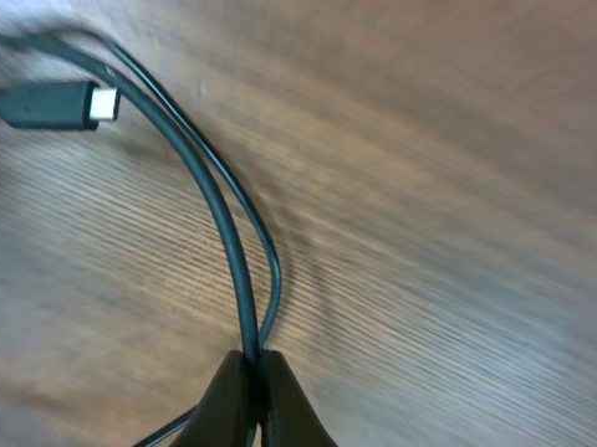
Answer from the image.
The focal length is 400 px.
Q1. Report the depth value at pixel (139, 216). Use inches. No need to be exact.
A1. 5

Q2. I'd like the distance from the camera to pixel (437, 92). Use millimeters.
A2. 139

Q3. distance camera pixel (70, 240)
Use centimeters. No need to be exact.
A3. 13

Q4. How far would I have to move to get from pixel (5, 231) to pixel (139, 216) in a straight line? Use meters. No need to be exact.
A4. 0.05

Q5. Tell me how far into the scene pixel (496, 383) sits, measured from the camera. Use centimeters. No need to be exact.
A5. 15

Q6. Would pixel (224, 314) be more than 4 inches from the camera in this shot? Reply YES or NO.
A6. YES

